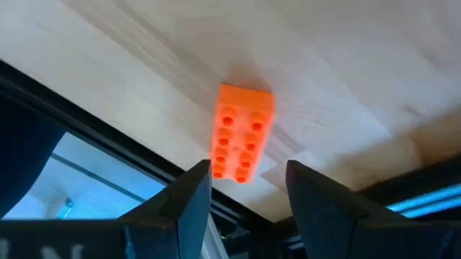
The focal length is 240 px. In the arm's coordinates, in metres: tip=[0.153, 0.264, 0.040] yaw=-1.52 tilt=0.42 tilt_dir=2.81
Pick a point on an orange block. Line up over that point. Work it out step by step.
Orange block: pixel (241, 132)
Where the gripper would land: (260, 112)
Error right in the picture ≈ -0.010 m
Error up in the picture ≈ -0.014 m
Picture right, in the arm's axes = (cos(yaw), sin(yaw)) = (cos(-1.52), sin(-1.52)) = (0.051, -0.999)
Picture up, in the arm's axes = (-sin(yaw), cos(yaw)) = (0.999, 0.051)
Move = error right × picture right + error up × picture up = -0.010 × (0.051, -0.999) + (-0.014) × (0.999, 0.051) = (-0.014, 0.009) m
Target = tip + move = (0.153, 0.264) + (-0.014, 0.009) = (0.139, 0.273) m
Distance to move = √((-0.014)² + 0.009²) = 0.017 m
Lined up before moving (within 0.02 m)? 0.017 < 0.02, so yes
